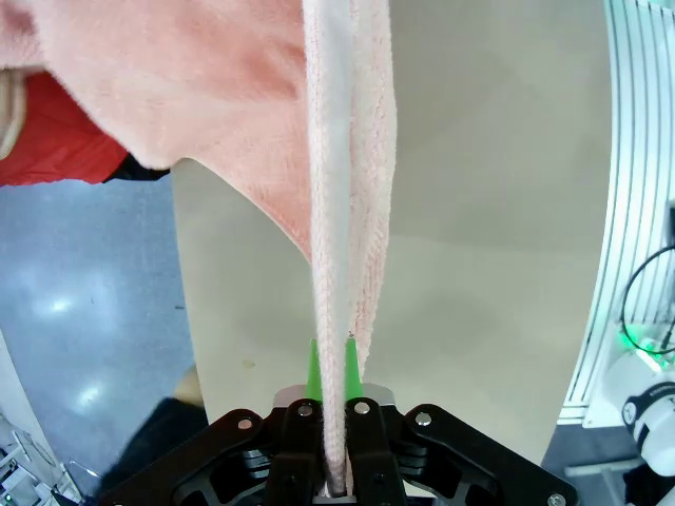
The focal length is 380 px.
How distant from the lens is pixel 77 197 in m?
1.687

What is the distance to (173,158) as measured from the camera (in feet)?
1.568

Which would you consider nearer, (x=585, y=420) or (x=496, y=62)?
(x=496, y=62)

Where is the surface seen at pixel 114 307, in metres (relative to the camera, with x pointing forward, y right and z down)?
(1.812, -1.194, 0.258)

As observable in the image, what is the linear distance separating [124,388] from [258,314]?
6.456 ft

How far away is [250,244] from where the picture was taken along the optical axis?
1.702ft

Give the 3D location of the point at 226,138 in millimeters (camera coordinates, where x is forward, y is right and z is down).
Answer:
(467, -143, -157)

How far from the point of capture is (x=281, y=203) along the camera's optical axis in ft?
1.603

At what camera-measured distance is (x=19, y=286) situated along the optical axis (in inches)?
80.18

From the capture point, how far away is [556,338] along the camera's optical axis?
46.4cm

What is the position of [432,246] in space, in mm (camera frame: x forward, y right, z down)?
(466, 120, -16)

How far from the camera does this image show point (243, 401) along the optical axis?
0.607 m

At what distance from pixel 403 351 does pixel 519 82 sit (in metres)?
0.383

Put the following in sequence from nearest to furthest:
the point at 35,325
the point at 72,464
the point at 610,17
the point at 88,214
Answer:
the point at 610,17 < the point at 88,214 < the point at 35,325 < the point at 72,464

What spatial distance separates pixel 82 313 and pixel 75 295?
0.377 feet

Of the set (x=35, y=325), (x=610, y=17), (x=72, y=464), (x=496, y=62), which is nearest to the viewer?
(x=496, y=62)

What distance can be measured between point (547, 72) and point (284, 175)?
1.173ft

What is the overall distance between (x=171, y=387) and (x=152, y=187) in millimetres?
1064

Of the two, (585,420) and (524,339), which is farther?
(585,420)

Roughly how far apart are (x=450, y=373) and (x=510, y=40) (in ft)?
1.471

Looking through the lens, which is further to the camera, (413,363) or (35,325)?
(35,325)

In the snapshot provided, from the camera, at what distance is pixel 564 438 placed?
1561mm

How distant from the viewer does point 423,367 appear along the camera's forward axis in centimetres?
51.7
